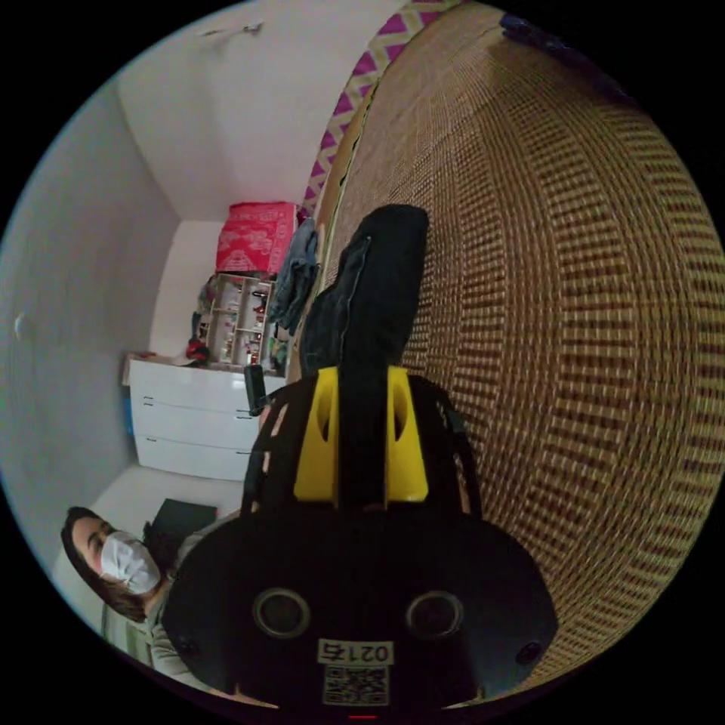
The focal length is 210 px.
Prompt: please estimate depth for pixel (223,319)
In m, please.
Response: 2.755

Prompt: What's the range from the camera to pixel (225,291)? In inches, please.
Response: 105.8

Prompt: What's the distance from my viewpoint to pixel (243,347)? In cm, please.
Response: 289.0

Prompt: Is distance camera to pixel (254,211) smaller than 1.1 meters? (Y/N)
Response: N

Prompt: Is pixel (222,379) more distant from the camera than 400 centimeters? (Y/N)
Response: N

